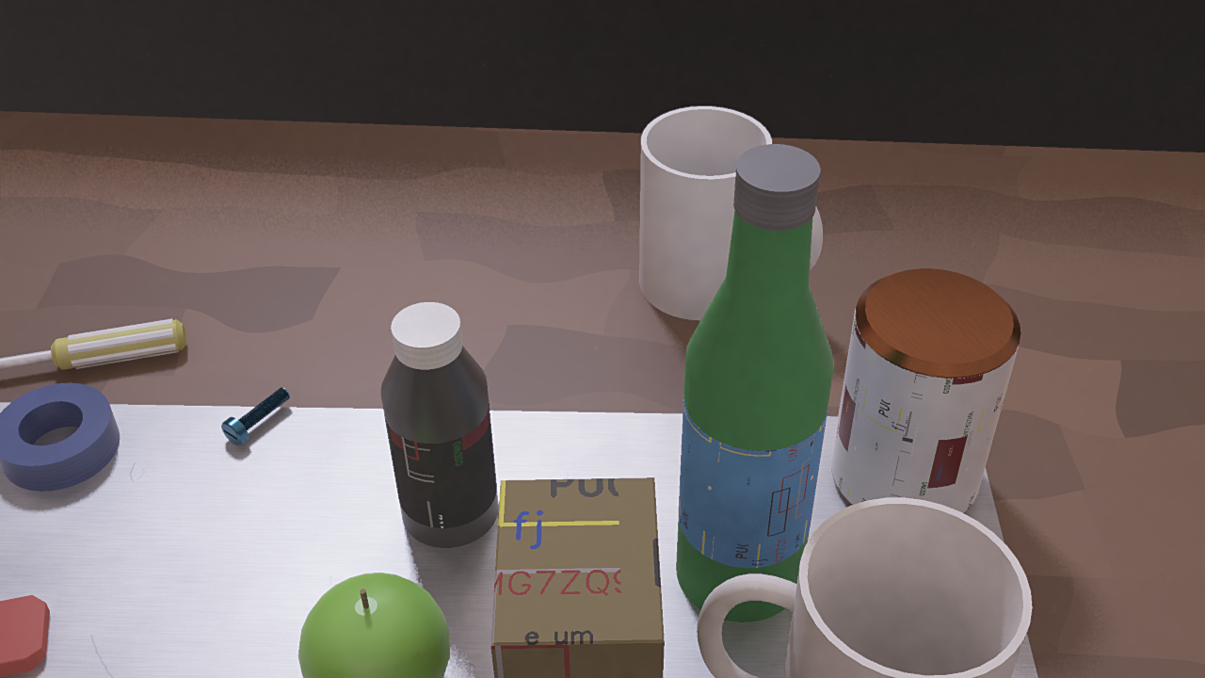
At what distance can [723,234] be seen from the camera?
0.72 m

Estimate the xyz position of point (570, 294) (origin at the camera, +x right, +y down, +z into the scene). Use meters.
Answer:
(-0.019, -0.027, 0.776)

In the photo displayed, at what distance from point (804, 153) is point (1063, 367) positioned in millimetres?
322

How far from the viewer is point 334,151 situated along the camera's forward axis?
0.89 m

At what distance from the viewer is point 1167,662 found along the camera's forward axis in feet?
1.91

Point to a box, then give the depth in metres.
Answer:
[577,580], 0.462 metres

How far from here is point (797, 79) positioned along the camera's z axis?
3.513ft

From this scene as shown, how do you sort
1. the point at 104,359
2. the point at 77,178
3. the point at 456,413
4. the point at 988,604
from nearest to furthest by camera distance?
the point at 988,604, the point at 456,413, the point at 104,359, the point at 77,178

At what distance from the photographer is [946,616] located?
532mm

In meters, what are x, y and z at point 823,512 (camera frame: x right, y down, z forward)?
(0.110, 0.086, 0.647)

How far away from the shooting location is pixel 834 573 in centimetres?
52.1

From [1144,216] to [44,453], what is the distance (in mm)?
663

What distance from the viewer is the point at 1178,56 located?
3.384 feet

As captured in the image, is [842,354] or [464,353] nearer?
[464,353]

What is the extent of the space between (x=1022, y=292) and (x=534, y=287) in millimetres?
291

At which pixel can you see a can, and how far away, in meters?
(923, 388), 0.573 meters

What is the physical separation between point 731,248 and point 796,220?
0.103 ft

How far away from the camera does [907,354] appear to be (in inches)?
22.47

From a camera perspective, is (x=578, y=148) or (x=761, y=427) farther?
(x=578, y=148)
